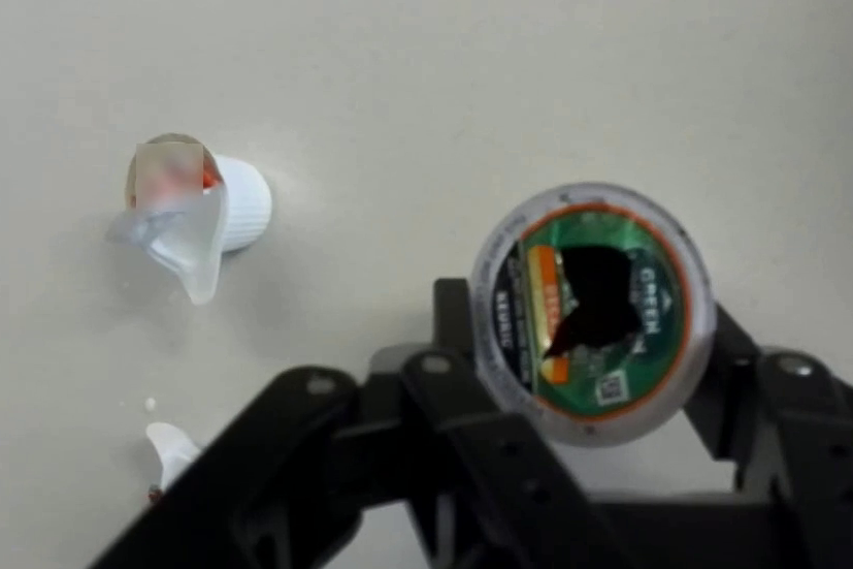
I'm curious how wide the single-serve coffee pod at (593, 301) is. Answer in inches.
~1.8 inches.
Which is closer to the camera if you compare the single-serve coffee pod at (593, 301) and the torn-topped coffee pod at (195, 216)?
The single-serve coffee pod.
